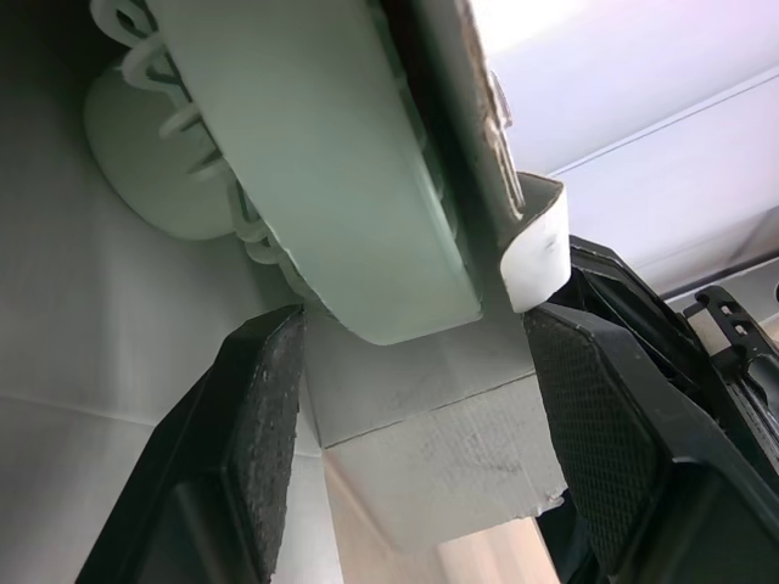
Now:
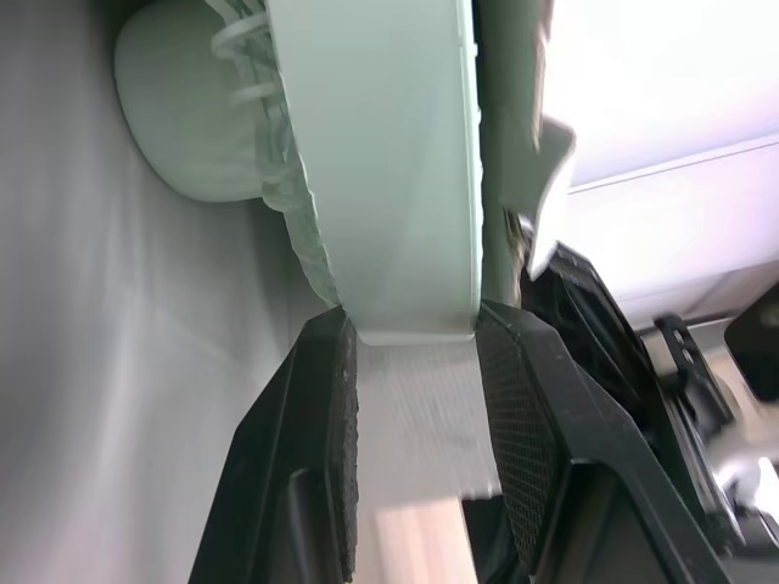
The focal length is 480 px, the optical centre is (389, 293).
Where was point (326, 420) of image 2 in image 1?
on the gripper
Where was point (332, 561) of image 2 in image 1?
on the gripper
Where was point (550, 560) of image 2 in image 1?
on the gripper
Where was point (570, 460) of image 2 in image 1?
on the gripper
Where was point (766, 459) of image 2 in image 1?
out of view
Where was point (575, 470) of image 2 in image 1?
on the gripper
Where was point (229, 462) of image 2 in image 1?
on the gripper
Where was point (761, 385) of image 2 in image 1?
out of view
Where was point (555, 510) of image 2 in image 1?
on the gripper
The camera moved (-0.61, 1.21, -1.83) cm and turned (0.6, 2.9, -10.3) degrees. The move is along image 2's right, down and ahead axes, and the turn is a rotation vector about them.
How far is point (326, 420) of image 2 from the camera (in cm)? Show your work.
Same point in image 1: it moves with the camera, so can't triangulate
Estimated depth ≈ 6.5 cm
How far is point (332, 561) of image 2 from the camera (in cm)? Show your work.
Same point in image 1: it moves with the camera, so can't triangulate
Estimated depth ≈ 6.7 cm
